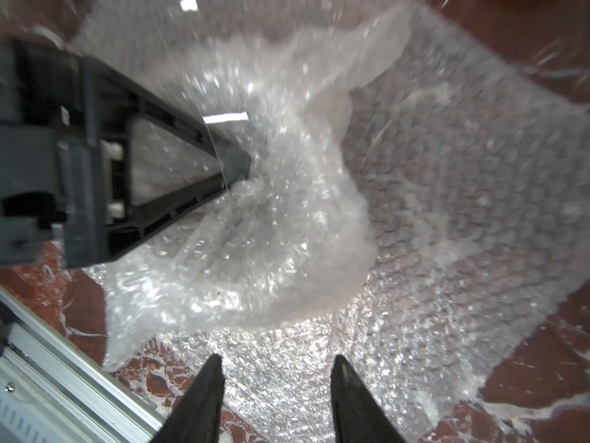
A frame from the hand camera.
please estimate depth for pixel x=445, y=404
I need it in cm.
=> about 19.1 cm
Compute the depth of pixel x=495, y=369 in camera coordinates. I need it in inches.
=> about 7.3 in
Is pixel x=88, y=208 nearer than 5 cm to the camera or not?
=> no
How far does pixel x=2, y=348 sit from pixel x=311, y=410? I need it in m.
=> about 0.323 m
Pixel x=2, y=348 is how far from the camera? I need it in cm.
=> about 23.4 cm
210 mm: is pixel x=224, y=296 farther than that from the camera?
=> no
